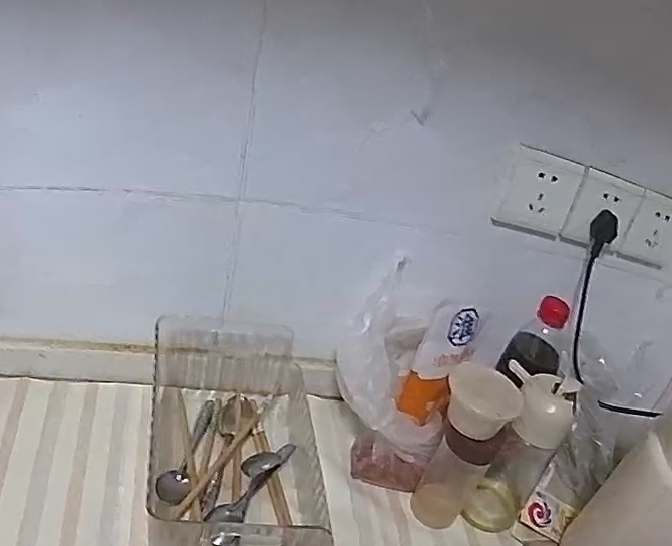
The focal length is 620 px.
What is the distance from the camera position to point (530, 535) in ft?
1.994

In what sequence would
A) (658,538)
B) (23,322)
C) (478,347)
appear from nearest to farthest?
(658,538)
(23,322)
(478,347)

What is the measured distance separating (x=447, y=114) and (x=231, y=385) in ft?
1.213

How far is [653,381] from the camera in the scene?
808mm

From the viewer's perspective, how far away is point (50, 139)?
496 millimetres

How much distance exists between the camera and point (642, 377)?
79.8 cm

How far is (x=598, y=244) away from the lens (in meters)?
0.648

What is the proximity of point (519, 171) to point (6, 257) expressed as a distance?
1.686 feet

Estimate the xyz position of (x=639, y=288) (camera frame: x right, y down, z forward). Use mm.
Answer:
(384, -2, 710)

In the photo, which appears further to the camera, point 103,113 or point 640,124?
point 640,124

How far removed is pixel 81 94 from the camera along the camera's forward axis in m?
0.483

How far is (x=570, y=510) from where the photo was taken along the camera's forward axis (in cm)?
64.5

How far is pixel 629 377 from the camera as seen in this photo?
792mm

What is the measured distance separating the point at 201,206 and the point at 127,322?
0.514 feet

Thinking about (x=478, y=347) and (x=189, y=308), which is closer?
(x=189, y=308)

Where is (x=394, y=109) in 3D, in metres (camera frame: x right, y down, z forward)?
(0.059, -0.148, 0.550)

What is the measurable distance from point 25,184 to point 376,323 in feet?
1.181

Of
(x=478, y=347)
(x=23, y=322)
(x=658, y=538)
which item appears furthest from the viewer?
(x=478, y=347)

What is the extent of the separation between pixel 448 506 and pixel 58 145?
19.64 inches

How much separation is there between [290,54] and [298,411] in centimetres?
37.3

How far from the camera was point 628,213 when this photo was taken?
25.49 inches

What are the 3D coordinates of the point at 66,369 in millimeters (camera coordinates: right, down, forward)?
(-290, 101, 617)

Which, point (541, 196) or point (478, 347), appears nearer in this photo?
point (541, 196)
